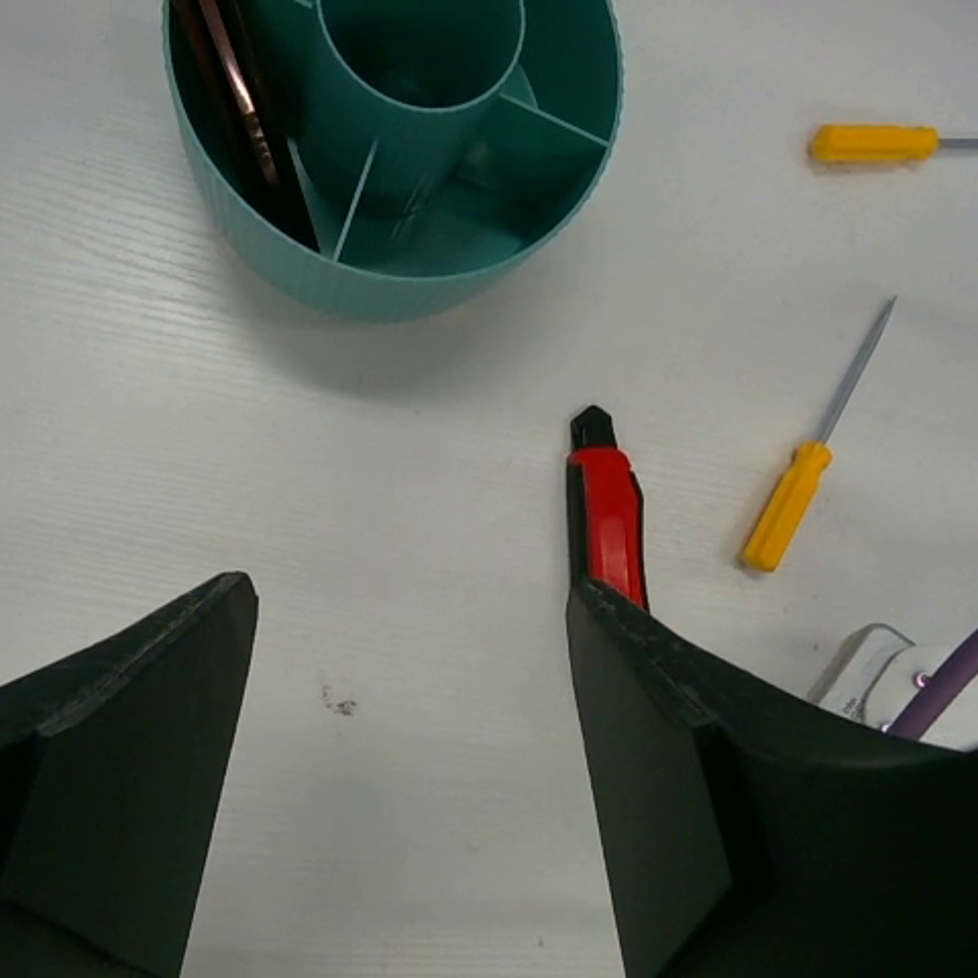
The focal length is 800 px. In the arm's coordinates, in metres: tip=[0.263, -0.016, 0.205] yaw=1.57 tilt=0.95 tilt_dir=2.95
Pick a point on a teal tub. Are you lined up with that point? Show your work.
Teal tub: at (410, 286)
Going straight down, the gripper lands at: (312, 558)
Gap right in the image ≈ 0.021 m
Gap up in the image ≈ 0.089 m
Image right, in the arm's axes = (cos(yaw), sin(yaw)) = (cos(1.57), sin(1.57)) = (0.001, 1.000)
Image up, in the arm's axes = (-sin(yaw), cos(yaw)) = (-1.000, 0.001)
Move = gap right * image right + gap up * image up = 0.021 * (0.001, 1.000) + 0.089 * (-1.000, 0.001) = (-0.089, 0.021) m
Target = tip + move = (0.263, -0.016) + (-0.089, 0.021) = (0.174, 0.005) m
Length of the move = sqrt((-0.089)^2 + 0.021^2) = 0.091 m
Lined up (within 0.02 m)? 0.091 >= 0.02, so no
